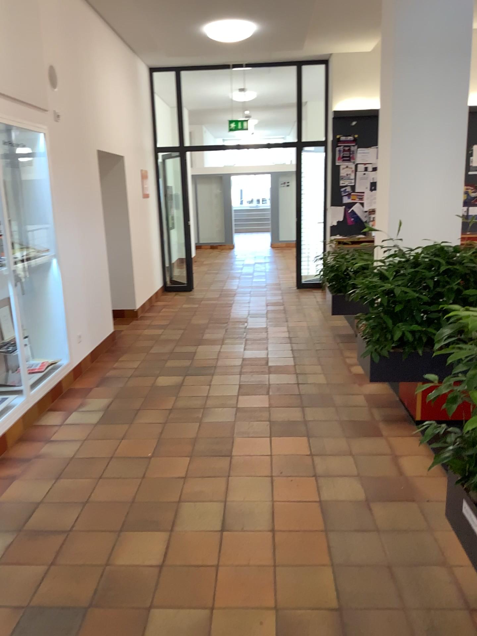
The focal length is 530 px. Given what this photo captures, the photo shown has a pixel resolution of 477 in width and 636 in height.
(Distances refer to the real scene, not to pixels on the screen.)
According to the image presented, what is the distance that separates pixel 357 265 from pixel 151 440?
1955mm

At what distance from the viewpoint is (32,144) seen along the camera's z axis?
4281mm

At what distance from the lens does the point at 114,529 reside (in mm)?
2619

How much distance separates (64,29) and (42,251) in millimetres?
1984

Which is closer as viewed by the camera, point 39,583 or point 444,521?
point 39,583

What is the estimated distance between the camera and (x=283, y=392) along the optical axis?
4.29m

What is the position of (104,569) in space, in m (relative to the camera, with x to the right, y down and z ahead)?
(-0.59, 1.15, 2.35)

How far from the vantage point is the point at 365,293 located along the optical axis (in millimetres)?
3689

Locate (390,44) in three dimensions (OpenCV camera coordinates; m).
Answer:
(1.18, -2.05, 4.07)

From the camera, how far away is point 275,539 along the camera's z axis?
2.51 meters

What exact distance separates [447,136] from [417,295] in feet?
5.09

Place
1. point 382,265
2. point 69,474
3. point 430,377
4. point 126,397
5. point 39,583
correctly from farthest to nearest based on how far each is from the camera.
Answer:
point 126,397
point 382,265
point 69,474
point 430,377
point 39,583

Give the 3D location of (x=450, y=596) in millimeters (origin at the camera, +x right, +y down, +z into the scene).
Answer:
(855, 1149, 2127)

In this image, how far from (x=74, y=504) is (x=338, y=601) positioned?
1469 mm

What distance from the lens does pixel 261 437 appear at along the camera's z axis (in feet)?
11.7

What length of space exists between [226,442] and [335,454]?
0.72 metres

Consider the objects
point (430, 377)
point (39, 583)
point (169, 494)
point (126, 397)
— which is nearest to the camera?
point (39, 583)

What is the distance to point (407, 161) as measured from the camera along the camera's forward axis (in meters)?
4.22

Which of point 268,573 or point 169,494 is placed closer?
point 268,573

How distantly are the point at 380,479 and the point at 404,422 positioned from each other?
31.0 inches

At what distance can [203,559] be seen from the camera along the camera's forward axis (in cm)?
239

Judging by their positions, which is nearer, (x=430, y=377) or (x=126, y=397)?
(x=430, y=377)

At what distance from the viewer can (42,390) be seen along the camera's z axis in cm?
414
